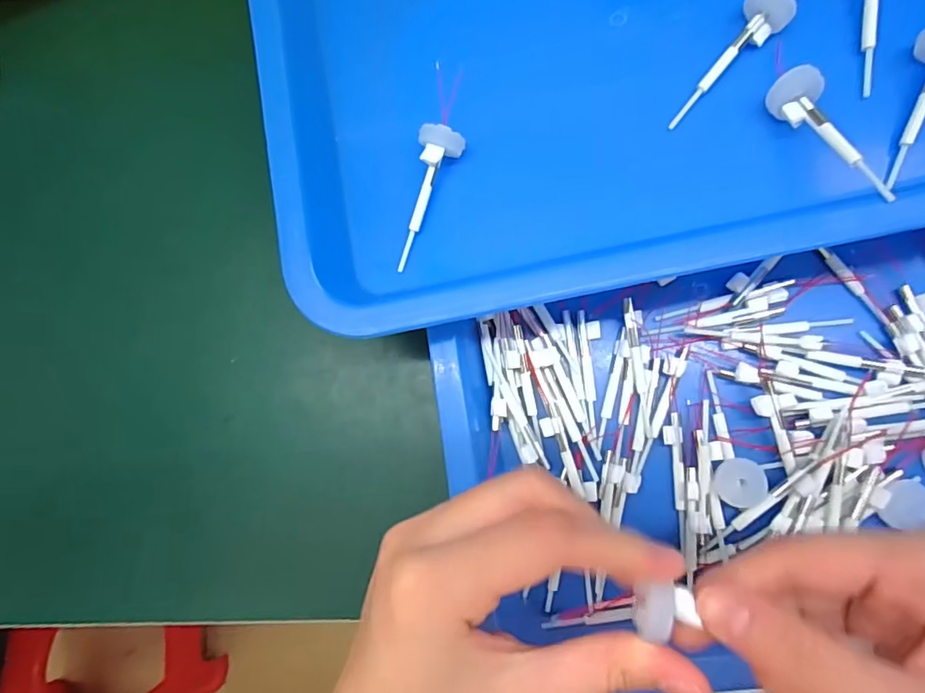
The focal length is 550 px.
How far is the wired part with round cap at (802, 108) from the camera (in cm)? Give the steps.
Endpoints: (764, 98), (895, 197)
True size ~ 6.5 cm
Size in the image = sqrt((895 - 764)**2 + (197 - 98)**2) = 164 px
Distance = focal length * true size / size in the image = 550 * 6.5 / 164 = 21.8 cm
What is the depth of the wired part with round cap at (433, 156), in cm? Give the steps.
Endpoints: (437, 61), (404, 269)
True size ~ 9.6 cm
Size in the image = sqrt((437 - 404)**2 + (269 - 61)**2) = 211 px
Distance = focal length * true size / size in the image = 550 * 9.6 / 211 = 25.0 cm
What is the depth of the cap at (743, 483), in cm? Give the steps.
Endpoints: (712, 483), (768, 483)
True size ~ 2.5 cm
Size in the image = 768 - 712 = 56 px
Distance = focal length * true size / size in the image = 550 * 2.5 / 56 = 24.6 cm
